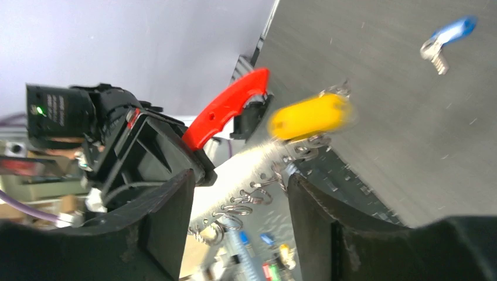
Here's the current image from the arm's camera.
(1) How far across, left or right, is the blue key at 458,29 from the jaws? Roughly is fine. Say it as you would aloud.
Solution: right by twenty-nine centimetres
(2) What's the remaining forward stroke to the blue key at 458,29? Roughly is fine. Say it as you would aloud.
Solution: twenty-five centimetres
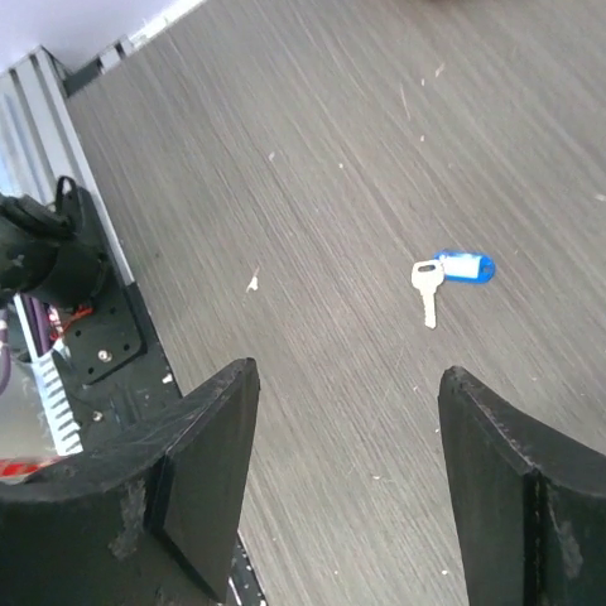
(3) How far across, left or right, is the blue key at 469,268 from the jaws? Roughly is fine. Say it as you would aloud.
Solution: right by nine centimetres
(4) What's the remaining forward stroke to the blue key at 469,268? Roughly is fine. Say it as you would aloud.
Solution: twenty-one centimetres
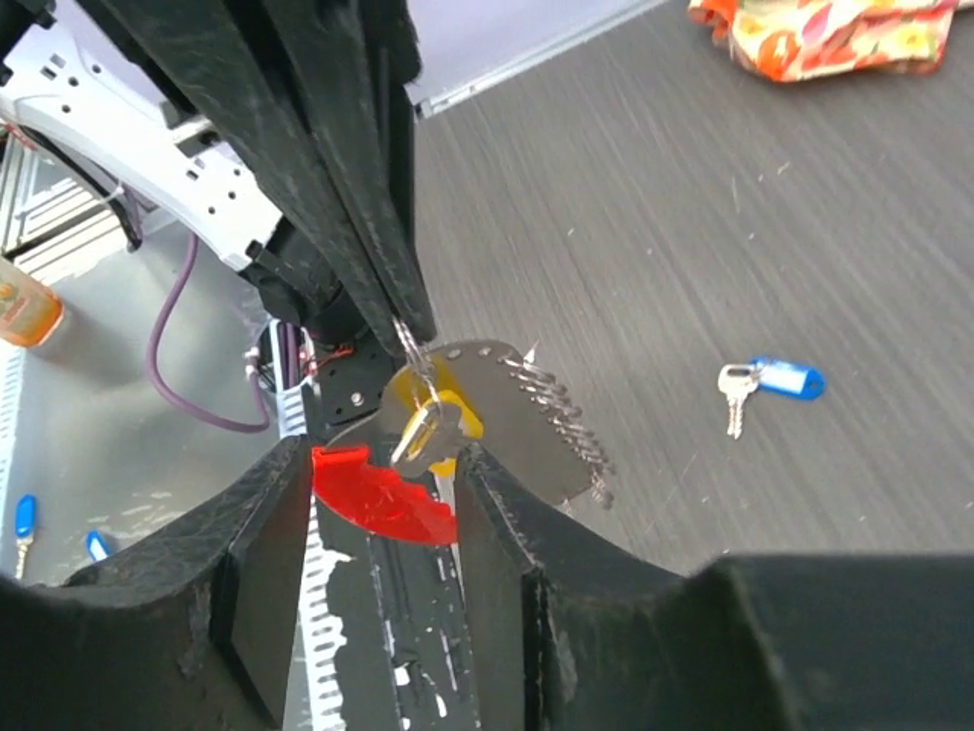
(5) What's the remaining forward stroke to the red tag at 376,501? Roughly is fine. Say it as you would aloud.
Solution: three centimetres
